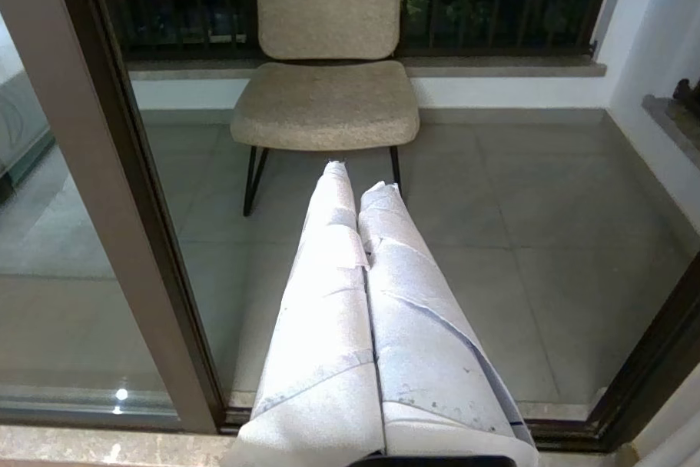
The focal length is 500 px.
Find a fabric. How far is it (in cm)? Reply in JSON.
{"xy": [310, 108], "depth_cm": 161.6}
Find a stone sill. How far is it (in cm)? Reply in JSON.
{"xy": [426, 67], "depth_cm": 203.3}
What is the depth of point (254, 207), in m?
1.843
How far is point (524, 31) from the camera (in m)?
2.002
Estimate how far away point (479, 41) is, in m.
2.046
